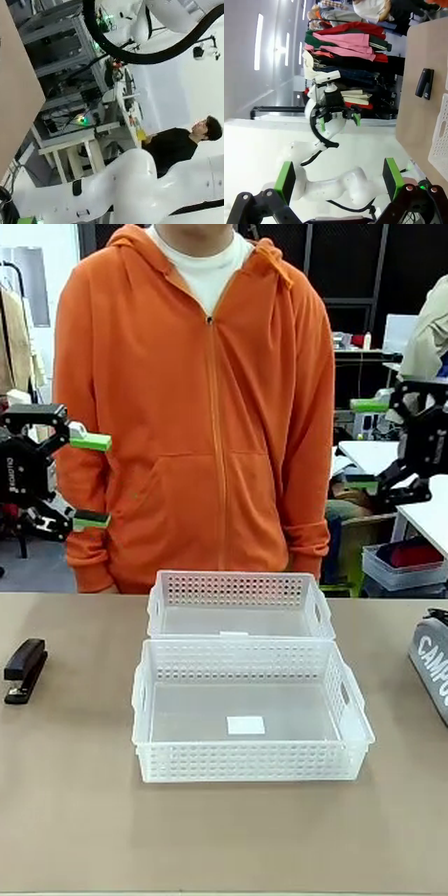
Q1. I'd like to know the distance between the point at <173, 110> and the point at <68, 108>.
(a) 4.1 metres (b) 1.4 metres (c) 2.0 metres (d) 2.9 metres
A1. (b) 1.4 metres

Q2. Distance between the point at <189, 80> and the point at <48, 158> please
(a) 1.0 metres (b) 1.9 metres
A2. (b) 1.9 metres

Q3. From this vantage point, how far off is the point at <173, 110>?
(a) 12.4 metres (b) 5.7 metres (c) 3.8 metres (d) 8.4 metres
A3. (c) 3.8 metres

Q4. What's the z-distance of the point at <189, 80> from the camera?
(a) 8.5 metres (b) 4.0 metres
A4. (b) 4.0 metres

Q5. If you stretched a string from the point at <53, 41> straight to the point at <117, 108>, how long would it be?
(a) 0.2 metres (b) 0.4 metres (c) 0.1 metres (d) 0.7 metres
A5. (d) 0.7 metres

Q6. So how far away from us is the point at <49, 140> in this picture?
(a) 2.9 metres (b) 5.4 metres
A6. (a) 2.9 metres

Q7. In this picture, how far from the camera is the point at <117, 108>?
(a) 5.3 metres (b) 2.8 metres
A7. (b) 2.8 metres

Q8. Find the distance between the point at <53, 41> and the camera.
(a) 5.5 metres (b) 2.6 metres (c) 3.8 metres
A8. (b) 2.6 metres

